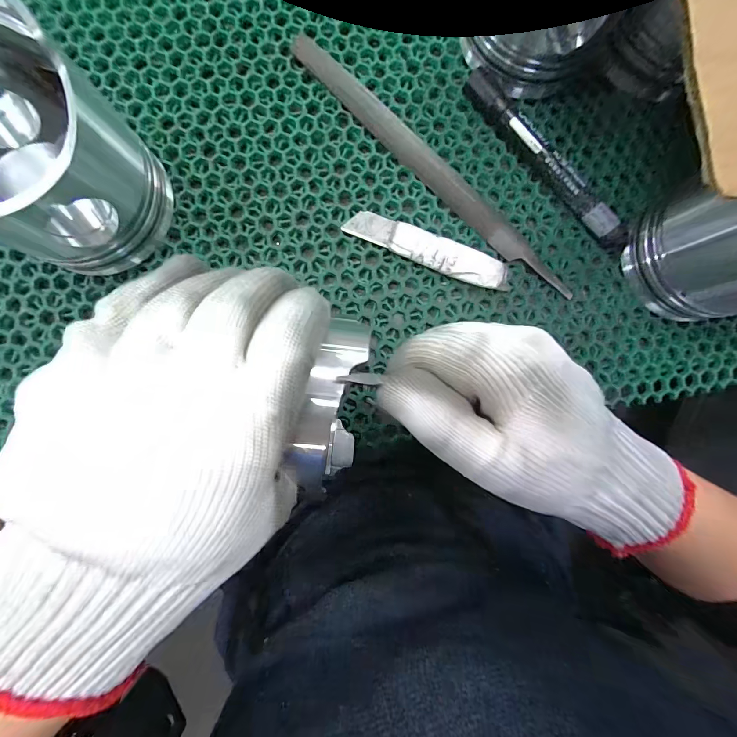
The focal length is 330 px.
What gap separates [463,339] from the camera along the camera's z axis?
0.133 metres

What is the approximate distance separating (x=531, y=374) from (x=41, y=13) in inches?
14.26

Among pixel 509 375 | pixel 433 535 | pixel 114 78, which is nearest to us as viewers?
pixel 509 375

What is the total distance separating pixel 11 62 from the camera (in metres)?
0.152

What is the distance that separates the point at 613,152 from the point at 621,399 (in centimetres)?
17.2

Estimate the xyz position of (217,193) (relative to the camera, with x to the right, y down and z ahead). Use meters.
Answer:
(-0.098, -0.113, 0.216)

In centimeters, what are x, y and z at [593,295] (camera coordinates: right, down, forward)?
(15.5, -5.0, 23.0)

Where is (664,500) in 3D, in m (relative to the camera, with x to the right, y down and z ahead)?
(0.121, 0.054, 0.137)

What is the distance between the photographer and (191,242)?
215mm

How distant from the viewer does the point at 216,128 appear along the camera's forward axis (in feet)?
0.712

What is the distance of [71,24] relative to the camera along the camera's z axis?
0.213m

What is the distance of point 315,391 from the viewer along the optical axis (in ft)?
0.419

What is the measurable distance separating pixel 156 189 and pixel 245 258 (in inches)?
2.34

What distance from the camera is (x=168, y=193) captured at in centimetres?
21.1

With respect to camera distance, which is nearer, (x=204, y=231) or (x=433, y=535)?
(x=204, y=231)

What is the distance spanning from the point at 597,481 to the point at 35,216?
0.257 m

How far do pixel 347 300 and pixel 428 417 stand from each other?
12.0 centimetres

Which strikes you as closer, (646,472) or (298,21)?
(646,472)

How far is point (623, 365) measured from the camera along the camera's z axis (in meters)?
0.231

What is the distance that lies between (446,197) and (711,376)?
0.221m

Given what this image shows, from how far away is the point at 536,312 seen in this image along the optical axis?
0.229 meters

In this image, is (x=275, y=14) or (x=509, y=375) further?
(x=275, y=14)

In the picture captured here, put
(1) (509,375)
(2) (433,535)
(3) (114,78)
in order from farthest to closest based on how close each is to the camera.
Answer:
1. (2) (433,535)
2. (3) (114,78)
3. (1) (509,375)
